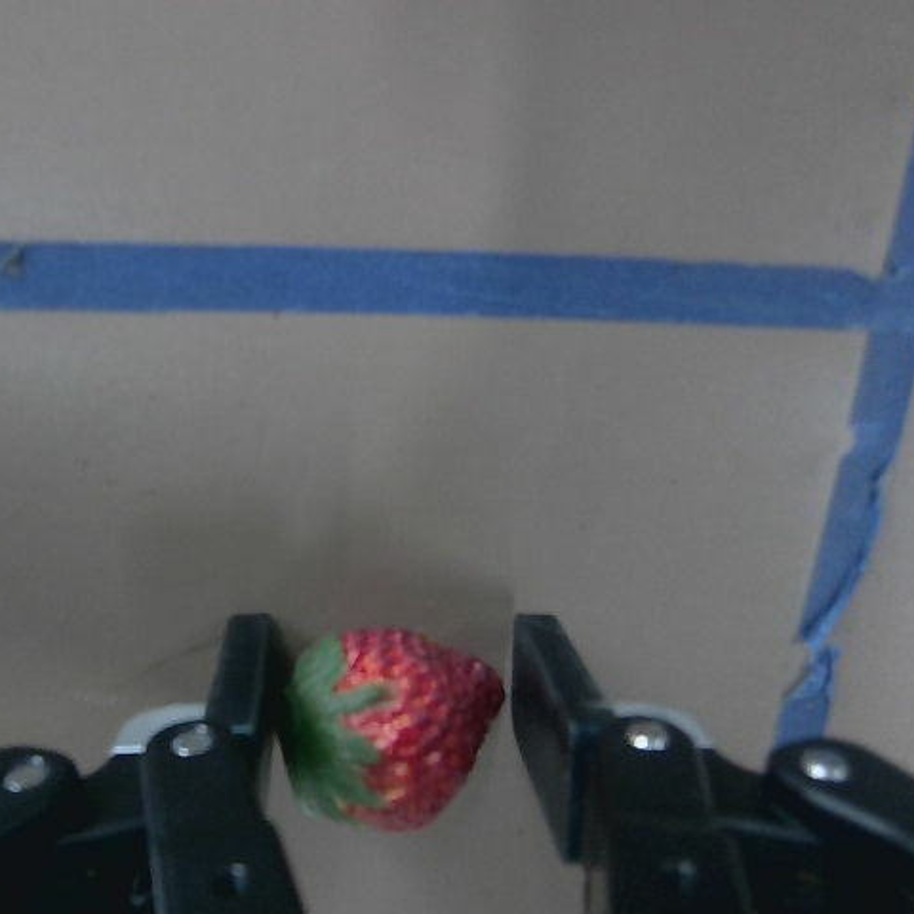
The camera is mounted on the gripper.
* **grip width for the strawberry:** 2.9 centimeters.
